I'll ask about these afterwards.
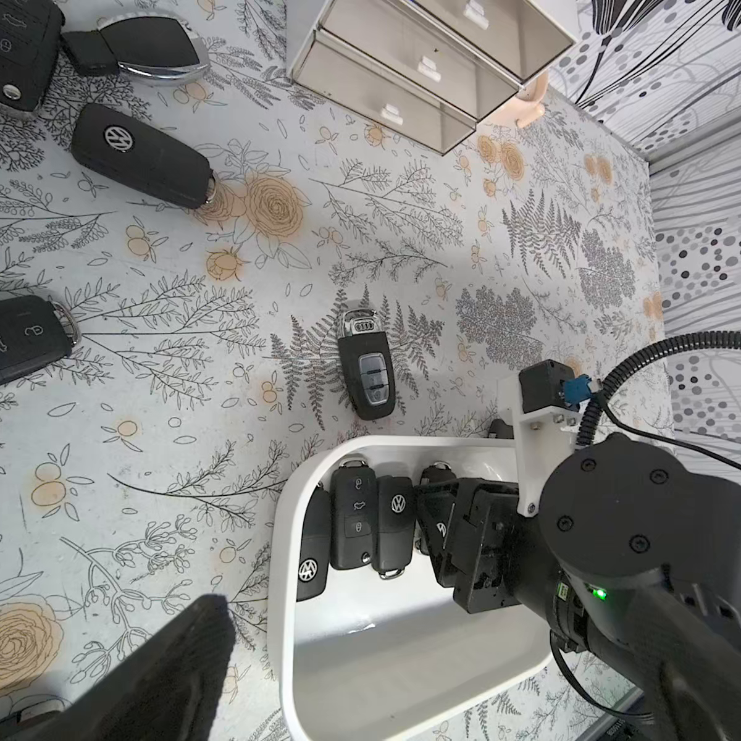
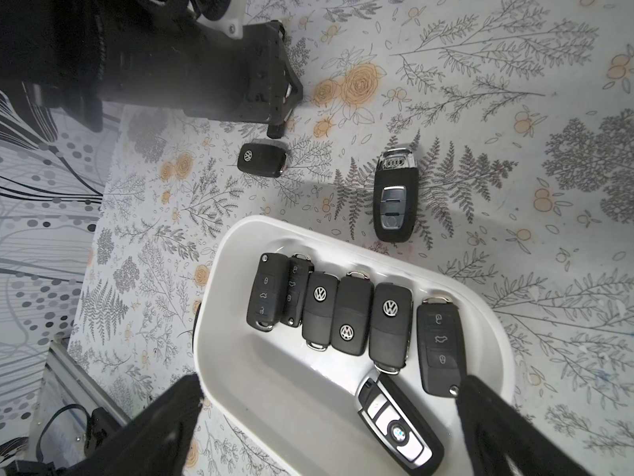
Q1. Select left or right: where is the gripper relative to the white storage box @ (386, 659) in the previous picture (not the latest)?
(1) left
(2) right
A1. (2) right

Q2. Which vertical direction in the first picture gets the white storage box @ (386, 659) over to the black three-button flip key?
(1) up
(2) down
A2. (1) up

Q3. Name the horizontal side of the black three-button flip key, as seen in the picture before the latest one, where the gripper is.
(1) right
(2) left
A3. (1) right

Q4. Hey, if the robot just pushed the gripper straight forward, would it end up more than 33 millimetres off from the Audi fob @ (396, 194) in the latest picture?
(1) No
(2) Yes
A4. (2) Yes

